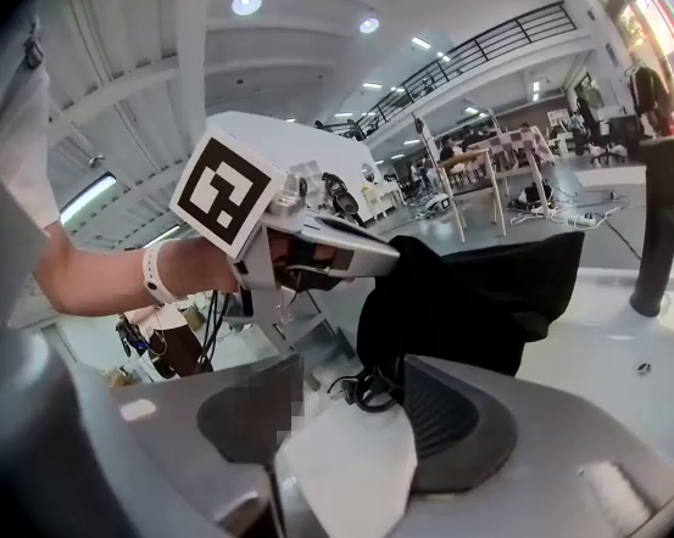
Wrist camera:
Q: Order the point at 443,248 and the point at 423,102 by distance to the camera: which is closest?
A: the point at 443,248
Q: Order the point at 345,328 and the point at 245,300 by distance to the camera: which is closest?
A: the point at 245,300
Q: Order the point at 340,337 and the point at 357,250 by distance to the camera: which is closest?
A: the point at 357,250
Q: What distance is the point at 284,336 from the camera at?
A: ~108.3 centimeters
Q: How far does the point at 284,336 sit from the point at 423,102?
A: ~679.9 centimeters
